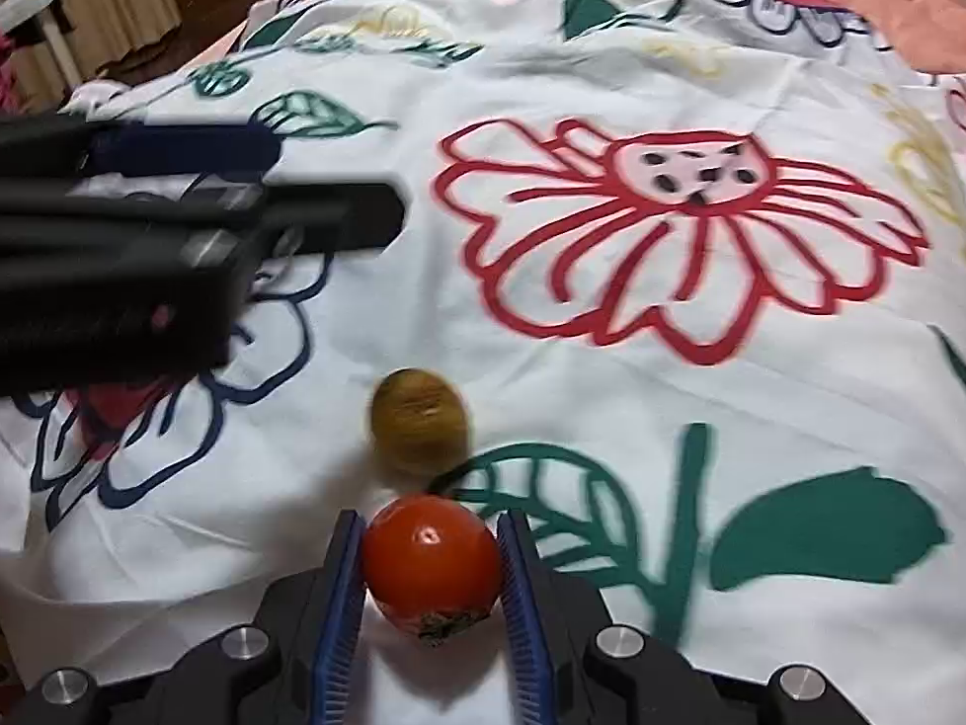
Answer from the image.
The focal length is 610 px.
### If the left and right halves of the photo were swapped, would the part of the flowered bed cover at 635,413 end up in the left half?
yes

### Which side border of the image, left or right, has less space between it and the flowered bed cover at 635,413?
right

